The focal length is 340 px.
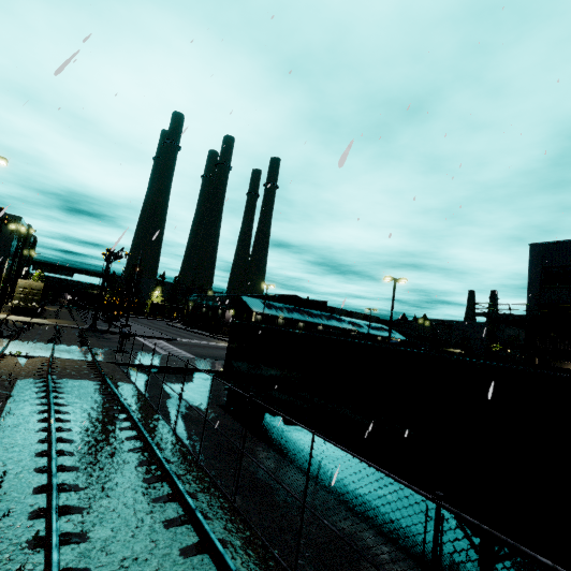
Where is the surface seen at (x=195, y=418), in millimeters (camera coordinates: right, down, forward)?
(-3455, 5059, 13069)

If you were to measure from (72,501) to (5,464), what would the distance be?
214 centimetres

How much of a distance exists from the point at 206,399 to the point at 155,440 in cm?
753

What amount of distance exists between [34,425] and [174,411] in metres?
4.70

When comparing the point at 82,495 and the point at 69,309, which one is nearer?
the point at 82,495

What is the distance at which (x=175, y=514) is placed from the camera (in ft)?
19.9

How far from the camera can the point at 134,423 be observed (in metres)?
9.85

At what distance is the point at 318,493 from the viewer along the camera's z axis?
8959 millimetres

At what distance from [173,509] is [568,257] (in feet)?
121

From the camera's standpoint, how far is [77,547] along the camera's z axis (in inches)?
190

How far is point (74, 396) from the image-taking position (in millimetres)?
11787

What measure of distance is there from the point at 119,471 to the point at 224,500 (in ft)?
7.57

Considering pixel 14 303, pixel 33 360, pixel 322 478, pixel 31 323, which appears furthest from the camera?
pixel 14 303

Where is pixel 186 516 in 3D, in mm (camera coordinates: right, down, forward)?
(-1721, 3964, 5928)

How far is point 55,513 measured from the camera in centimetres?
511

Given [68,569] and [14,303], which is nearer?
[68,569]

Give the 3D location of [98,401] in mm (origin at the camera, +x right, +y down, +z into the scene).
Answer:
(-6479, 4027, 11647)

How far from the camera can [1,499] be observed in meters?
5.62

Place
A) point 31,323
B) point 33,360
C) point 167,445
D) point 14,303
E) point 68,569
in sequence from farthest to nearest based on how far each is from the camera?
point 14,303 → point 31,323 → point 33,360 → point 167,445 → point 68,569

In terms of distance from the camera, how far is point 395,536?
7.64m

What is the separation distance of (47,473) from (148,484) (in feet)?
6.17

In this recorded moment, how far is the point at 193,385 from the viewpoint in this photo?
19187mm

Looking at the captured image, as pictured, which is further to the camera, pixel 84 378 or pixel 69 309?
pixel 69 309
